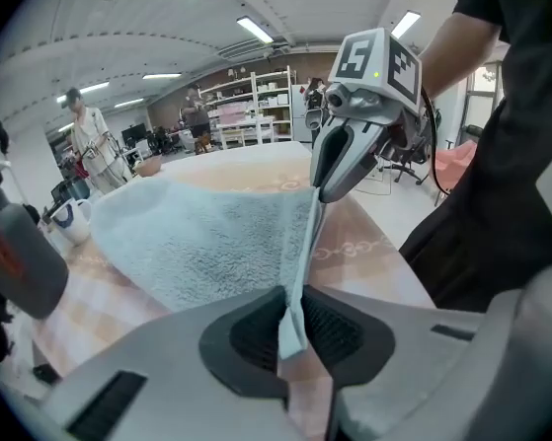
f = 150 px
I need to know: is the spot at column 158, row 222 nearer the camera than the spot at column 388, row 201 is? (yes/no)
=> yes
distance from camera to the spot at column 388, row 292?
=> around 11.0 centimeters
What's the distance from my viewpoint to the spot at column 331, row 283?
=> around 12.8 centimeters
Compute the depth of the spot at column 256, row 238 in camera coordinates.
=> around 15.9 centimeters
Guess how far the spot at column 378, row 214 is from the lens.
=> around 122.9 centimeters
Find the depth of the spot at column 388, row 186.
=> around 153.7 centimeters
